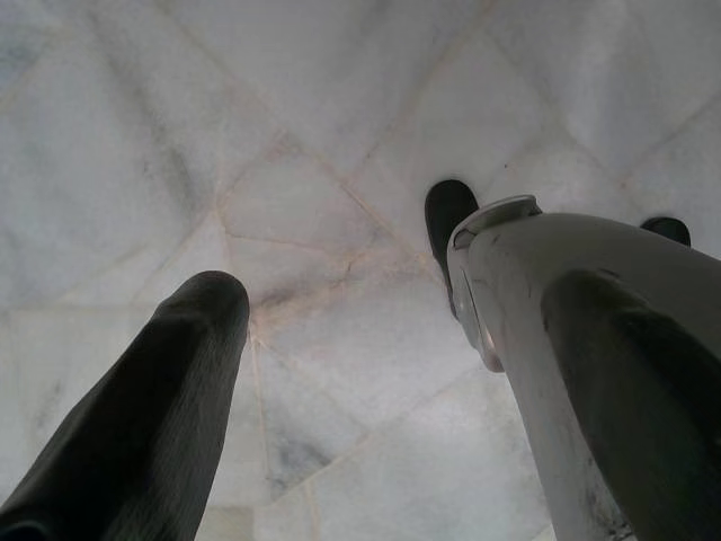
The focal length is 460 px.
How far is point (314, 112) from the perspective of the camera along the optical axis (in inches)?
22.01

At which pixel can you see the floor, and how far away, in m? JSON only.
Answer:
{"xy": [225, 135], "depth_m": 0.566}

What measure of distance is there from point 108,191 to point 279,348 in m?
0.299

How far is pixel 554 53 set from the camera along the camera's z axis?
0.534 m

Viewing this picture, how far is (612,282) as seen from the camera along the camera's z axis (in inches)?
3.46

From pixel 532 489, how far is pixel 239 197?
543 mm

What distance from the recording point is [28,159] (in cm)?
59.1

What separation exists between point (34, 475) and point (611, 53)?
63.9 cm

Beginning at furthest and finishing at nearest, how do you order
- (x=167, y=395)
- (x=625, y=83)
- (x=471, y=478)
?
(x=471, y=478), (x=625, y=83), (x=167, y=395)

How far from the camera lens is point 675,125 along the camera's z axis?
529 millimetres

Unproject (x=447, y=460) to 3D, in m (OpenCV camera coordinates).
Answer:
(0.112, 0.253, 0.617)

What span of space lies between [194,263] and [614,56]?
0.566 m

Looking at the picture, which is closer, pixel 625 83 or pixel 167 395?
pixel 167 395

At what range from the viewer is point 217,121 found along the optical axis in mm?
564

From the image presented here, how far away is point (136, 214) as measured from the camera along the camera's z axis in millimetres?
590

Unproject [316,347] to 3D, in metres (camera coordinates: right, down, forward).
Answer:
(-0.063, 0.100, 0.606)

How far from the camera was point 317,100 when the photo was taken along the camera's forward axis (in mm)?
560

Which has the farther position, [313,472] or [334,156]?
[313,472]
